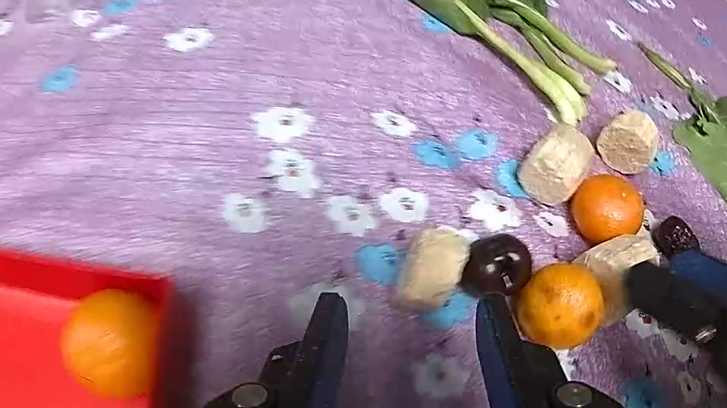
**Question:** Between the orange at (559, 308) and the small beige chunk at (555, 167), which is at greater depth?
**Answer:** The small beige chunk

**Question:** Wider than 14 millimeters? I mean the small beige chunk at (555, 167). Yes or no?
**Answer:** Yes

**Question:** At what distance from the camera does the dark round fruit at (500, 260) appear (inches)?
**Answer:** 7 inches

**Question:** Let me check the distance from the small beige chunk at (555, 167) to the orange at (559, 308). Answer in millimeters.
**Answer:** 69 millimeters

